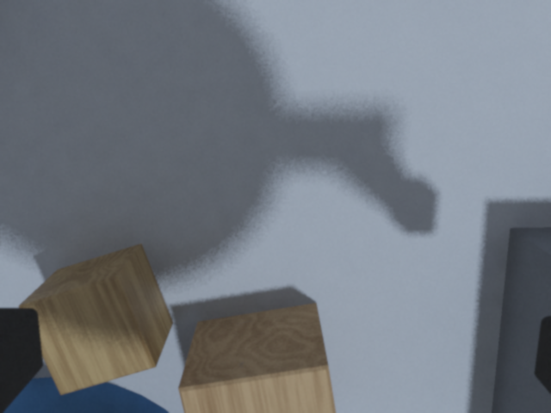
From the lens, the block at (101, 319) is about 13.6 centimetres away.
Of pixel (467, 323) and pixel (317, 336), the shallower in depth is pixel (317, 336).
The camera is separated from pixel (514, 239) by 15.7 centimetres.
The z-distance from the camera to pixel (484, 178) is 15.6 centimetres.
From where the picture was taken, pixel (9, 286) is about 16.3 centimetres away.
